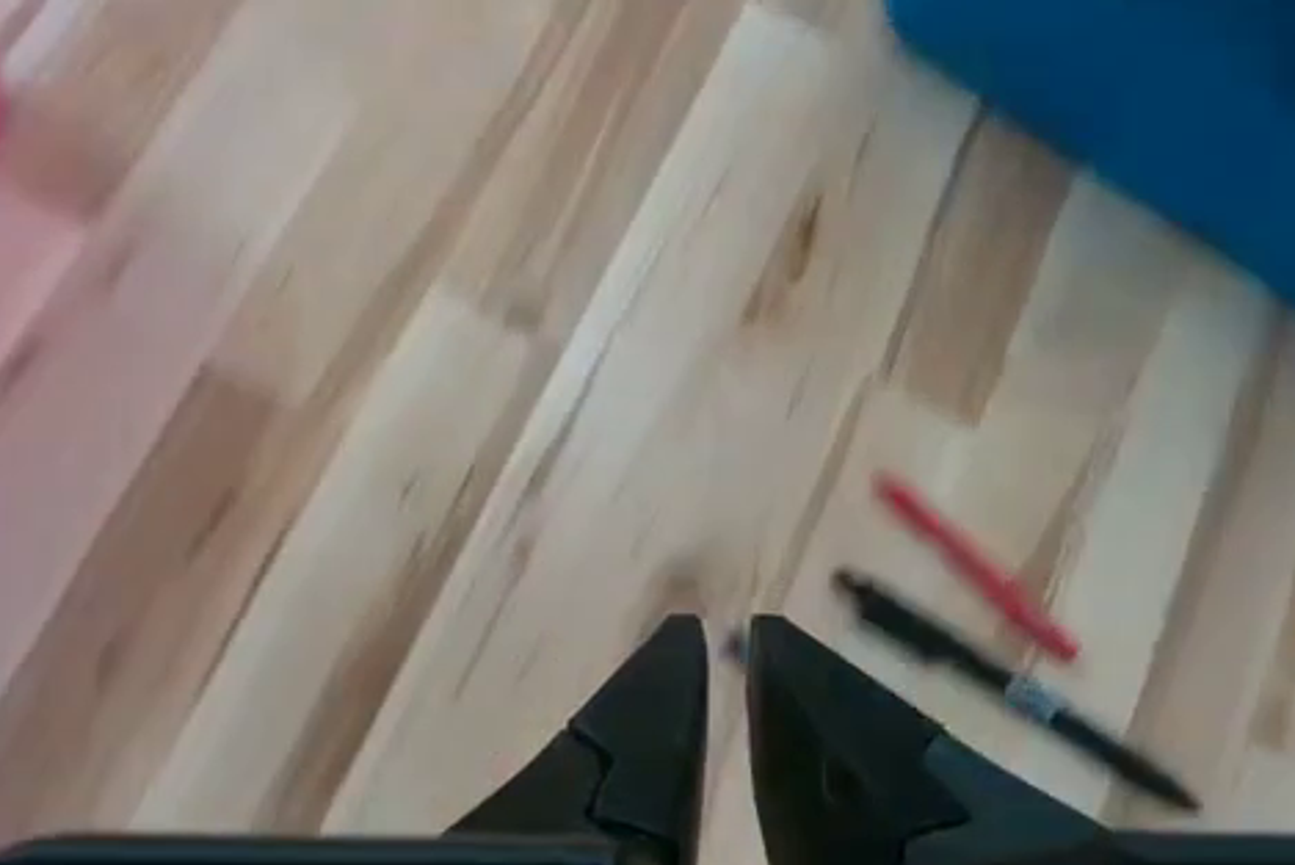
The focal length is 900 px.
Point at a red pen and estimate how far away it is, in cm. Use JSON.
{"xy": [992, 581], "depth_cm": 28.9}
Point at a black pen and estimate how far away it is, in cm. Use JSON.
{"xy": [907, 625], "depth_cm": 28.0}
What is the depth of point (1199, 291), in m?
0.324
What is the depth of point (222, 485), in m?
0.247
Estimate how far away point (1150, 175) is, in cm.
30.7
